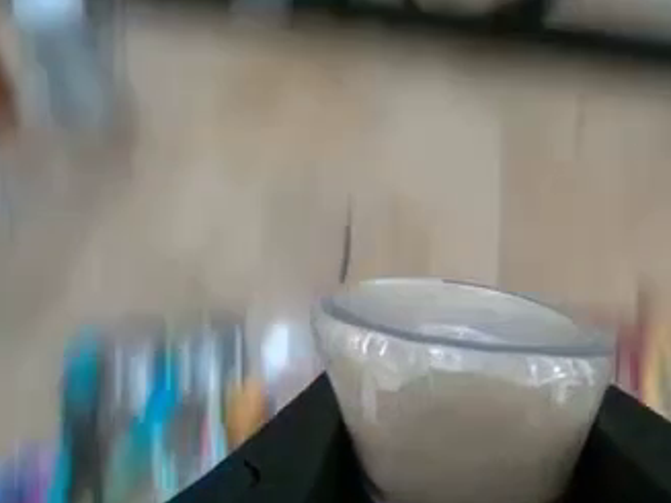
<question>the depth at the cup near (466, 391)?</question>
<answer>7.3 centimetres</answer>
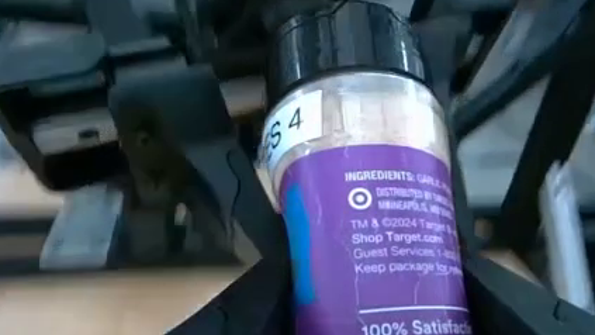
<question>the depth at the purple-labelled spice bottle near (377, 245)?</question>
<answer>7.7 centimetres</answer>
